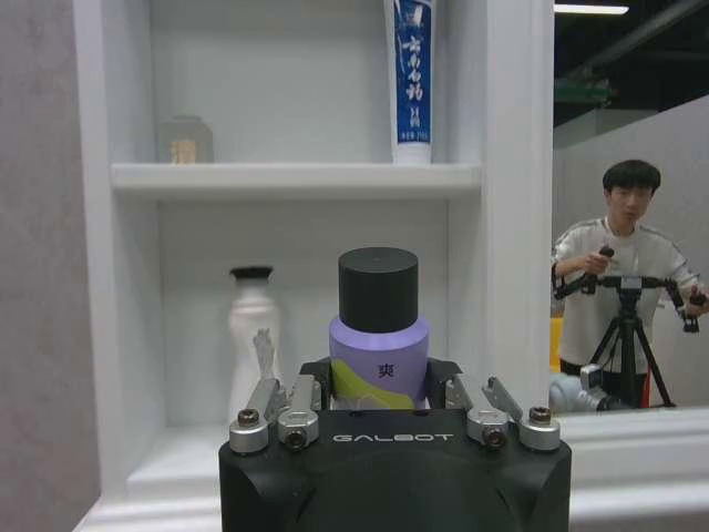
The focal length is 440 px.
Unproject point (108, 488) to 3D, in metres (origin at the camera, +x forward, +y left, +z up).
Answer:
(0.302, 0.175, -0.152)

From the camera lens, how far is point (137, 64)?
1.092 feet

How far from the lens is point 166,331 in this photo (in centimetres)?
39.1

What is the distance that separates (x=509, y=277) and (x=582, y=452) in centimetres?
14.1

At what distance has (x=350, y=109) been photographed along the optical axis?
1.293 feet

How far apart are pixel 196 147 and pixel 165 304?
0.144 m

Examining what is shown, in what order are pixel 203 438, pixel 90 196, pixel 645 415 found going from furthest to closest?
pixel 203 438 → pixel 645 415 → pixel 90 196

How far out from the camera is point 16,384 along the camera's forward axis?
1.265ft

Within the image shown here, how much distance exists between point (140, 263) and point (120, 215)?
48 mm

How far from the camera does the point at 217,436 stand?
0.376 meters

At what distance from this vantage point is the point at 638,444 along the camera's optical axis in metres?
0.317

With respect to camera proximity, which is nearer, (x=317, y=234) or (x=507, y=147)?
(x=507, y=147)

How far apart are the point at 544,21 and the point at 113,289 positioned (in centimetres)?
34.8

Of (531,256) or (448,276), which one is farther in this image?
(448,276)

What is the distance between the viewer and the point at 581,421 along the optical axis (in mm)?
325

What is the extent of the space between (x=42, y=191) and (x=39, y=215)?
0.022m

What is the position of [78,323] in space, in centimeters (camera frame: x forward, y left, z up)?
(38.7, 25.1, -4.5)

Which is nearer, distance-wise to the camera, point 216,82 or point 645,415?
point 645,415

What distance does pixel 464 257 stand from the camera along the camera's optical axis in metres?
0.354

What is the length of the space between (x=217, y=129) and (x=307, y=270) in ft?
0.491

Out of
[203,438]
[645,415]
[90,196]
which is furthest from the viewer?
[203,438]

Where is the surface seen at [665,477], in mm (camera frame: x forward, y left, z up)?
(325, -234, -155)

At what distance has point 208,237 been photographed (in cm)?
39.2
